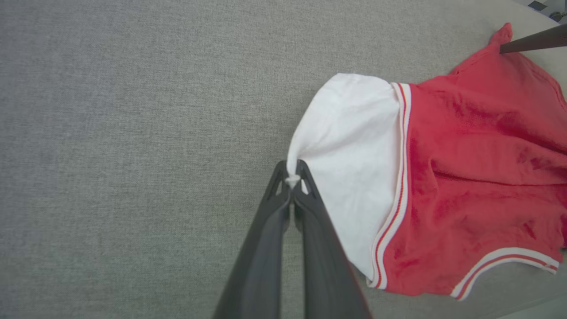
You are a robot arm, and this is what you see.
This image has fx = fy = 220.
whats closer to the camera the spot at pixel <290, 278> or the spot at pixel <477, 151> The spot at pixel <290, 278>.
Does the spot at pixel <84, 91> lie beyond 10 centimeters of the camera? Yep.
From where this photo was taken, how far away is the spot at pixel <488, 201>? ~18.9 centimeters.
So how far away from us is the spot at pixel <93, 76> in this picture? ~14.8 centimeters.
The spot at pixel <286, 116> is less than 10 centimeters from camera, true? Nope.
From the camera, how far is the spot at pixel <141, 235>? ~13.5 centimeters.
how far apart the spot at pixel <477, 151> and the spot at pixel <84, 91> ~32.2 centimeters.
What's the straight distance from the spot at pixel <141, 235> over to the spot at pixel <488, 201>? ~28.4 centimeters.
